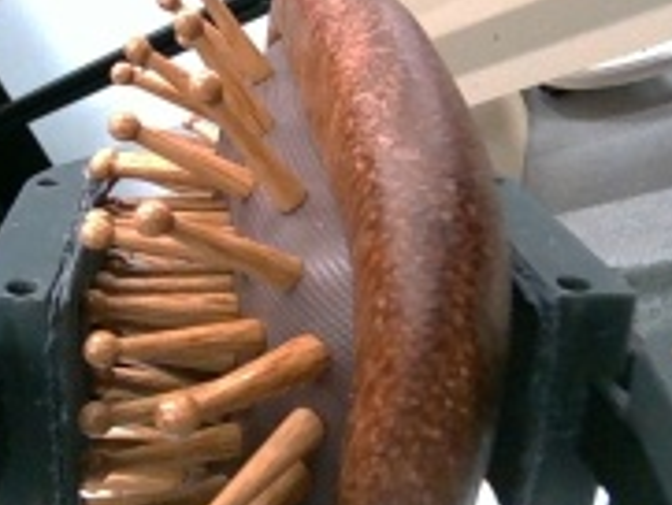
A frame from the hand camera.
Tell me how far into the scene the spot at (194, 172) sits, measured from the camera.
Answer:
approx. 105 mm
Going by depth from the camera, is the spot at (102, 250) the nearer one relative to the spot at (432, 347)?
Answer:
no
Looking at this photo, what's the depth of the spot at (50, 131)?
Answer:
approx. 1546 mm
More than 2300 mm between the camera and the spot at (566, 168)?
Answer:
no
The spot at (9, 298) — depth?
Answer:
approx. 78 mm
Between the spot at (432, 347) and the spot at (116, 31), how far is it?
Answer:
approx. 1439 mm
